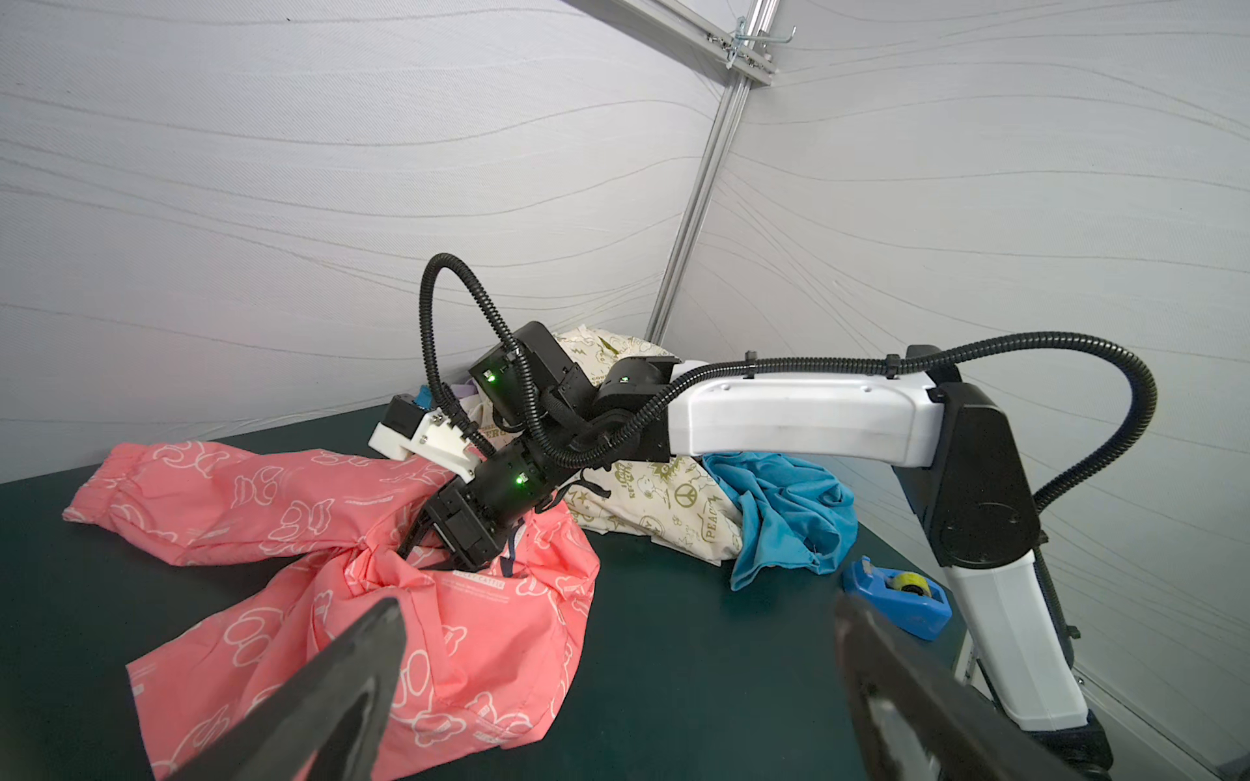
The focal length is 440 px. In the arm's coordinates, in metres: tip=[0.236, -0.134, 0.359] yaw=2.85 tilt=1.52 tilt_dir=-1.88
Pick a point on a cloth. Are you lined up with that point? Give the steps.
Cloth: pixel (472, 649)
Going straight down, the gripper lands: below the picture
Error right in the picture ~ -0.037 m
Error up in the picture ~ 0.113 m
Picture right, in the arm's axes = (cos(yaw), sin(yaw)) = (cos(2.85), sin(2.85)) = (-0.958, 0.287)
Picture up, in the arm's axes = (-sin(yaw), cos(yaw)) = (-0.287, -0.958)
Move = error right * picture right + error up * picture up = -0.037 * (-0.958, 0.287) + 0.113 * (-0.287, -0.958) = (0.003, -0.119) m
Goal = tip + move = (0.236, -0.134) + (0.003, -0.119) = (0.239, -0.253) m
Length of the move = sqrt(0.003**2 + (-0.119)**2) = 0.119 m
Lined up (within 0.02 m)? 0.119 >= 0.02, so no
